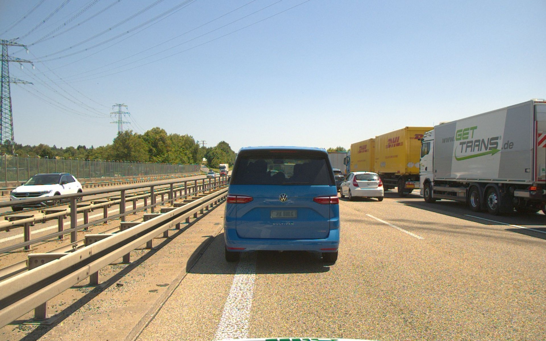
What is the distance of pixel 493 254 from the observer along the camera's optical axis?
863cm

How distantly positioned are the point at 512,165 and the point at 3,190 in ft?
128

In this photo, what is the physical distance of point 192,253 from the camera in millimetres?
8001

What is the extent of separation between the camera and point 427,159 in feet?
76.8

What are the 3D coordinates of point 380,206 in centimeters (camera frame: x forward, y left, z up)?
(2016, -454, -162)

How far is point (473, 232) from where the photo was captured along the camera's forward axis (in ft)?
38.1

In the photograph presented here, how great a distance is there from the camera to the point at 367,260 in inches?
311

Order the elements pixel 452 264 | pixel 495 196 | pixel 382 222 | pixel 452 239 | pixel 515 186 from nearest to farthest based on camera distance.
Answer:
pixel 452 264 → pixel 452 239 → pixel 382 222 → pixel 515 186 → pixel 495 196

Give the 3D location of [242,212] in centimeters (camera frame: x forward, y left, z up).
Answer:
(706, 54, -66)

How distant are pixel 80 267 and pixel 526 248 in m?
8.47

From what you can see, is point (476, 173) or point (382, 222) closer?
point (382, 222)

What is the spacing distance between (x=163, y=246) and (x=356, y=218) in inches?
304

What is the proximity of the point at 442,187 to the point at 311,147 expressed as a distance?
15626mm

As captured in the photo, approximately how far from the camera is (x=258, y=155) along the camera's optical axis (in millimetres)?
7121

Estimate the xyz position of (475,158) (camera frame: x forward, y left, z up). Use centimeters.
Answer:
(1794, -776, 35)

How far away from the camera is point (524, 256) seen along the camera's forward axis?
835 cm

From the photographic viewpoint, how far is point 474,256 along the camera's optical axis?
27.4 feet

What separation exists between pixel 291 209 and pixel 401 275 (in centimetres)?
188

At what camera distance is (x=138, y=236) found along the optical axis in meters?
6.31

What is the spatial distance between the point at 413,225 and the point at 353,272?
21.9ft

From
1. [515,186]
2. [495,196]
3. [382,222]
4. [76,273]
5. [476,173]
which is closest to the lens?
[76,273]

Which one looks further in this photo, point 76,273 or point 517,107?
point 517,107

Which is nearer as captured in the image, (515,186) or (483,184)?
(515,186)
